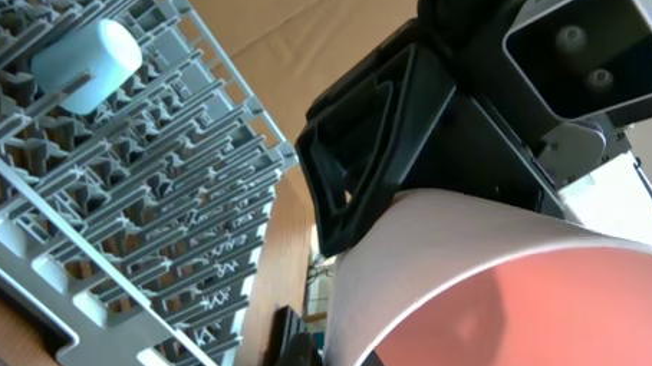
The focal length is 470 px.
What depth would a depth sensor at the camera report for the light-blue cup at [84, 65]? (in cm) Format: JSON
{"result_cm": 45.2}
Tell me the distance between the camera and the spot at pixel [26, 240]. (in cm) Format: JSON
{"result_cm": 32.9}
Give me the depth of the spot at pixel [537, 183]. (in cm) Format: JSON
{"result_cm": 18.0}
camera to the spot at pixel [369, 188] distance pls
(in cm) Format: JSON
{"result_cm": 14.4}
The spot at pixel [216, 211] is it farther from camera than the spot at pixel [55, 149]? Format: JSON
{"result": true}
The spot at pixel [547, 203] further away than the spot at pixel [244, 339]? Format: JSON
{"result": false}
